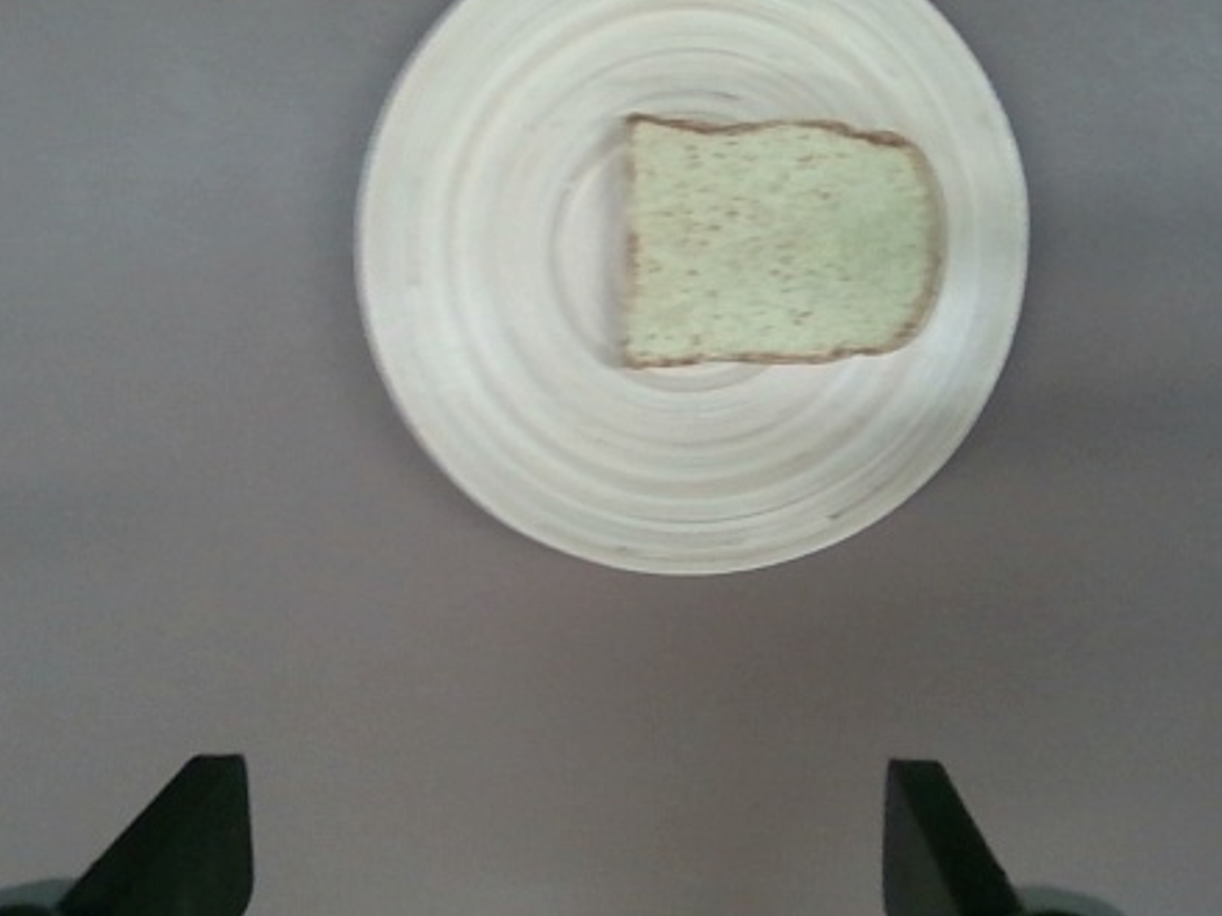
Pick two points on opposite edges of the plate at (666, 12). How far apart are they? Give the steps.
Real size ≈ 30.5 cm
Edges: (360, 239), (1025, 239)
Size in the image = 1025 - 360 = 665 px
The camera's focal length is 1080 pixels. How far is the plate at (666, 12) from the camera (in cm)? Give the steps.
Distance from the camera = focal length × real size / size in the image = 1080 × 30.5 / 665 = 49.5 cm
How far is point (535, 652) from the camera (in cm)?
57.4
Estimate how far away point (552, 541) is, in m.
0.54
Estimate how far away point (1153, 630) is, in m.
0.57
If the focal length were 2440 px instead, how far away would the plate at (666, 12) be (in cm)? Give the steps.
Distance from the camera = focal length × real size / size in the image = 2440 × 30.5 / 665 = 111.9 cm
